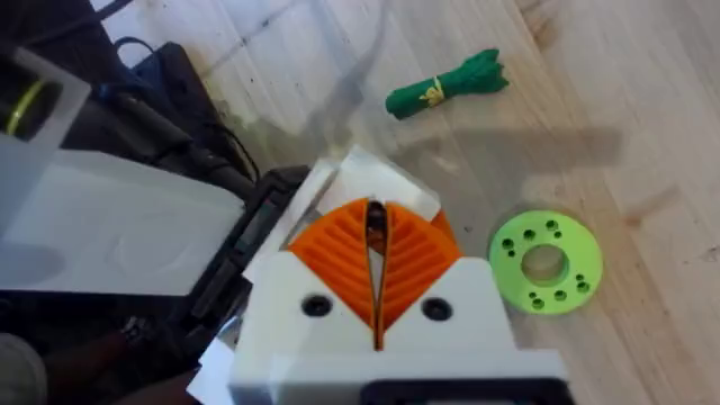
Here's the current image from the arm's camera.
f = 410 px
The camera is separated from the white block seen at (377, 181) by 203 mm.
The picture puts pixel (402, 293) at a depth of 129 mm.
The distance from the camera to pixel (66, 111) comes out to 126 mm.
Along the optical axis, pixel (609, 108) is offset behind pixel (28, 144) by 218 mm.
Looking through the camera, pixel (491, 345) is about 104 mm away.
The range from the camera to pixel (466, 386) is 91 mm.
The z-distance from the camera to pixel (286, 332) is 110 mm.
